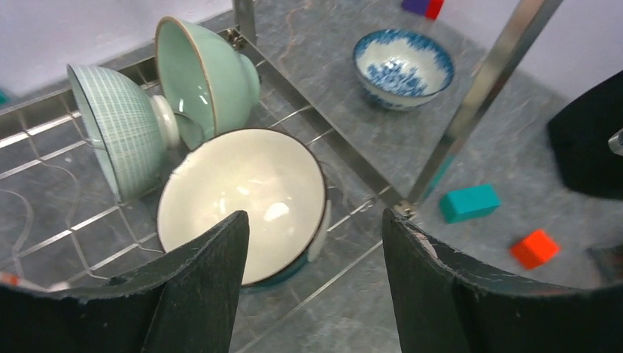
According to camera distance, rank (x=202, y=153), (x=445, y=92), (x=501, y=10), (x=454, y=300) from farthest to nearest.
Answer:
(x=501, y=10), (x=445, y=92), (x=202, y=153), (x=454, y=300)

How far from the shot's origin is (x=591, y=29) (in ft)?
1.329

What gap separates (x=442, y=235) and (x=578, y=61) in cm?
33.5

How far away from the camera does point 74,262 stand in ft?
0.966

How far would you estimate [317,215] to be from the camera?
8.07 inches

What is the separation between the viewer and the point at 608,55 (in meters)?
0.406

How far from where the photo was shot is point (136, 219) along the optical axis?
1.044 ft

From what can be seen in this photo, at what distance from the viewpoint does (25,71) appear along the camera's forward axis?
1.334ft

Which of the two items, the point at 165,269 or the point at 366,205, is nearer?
the point at 165,269

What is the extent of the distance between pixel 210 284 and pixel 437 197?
300mm

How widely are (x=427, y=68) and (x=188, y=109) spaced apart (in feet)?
0.953

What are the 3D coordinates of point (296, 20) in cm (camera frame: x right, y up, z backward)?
(-2.2, 23.9, -49.9)

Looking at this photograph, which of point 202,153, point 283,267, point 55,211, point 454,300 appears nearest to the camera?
point 454,300

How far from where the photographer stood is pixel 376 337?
27.1 centimetres

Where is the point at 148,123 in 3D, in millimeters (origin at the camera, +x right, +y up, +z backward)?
(-122, 39, -245)

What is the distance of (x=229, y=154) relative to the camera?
237mm

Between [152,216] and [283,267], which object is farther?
[152,216]

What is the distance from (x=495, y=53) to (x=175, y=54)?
267 mm

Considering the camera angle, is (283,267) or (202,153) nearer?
(283,267)

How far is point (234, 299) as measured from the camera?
0.121 metres

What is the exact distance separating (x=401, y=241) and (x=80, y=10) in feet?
1.589

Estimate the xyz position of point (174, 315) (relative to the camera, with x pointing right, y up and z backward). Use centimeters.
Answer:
(-3.0, -3.1, -7.2)

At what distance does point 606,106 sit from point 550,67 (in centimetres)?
15.7
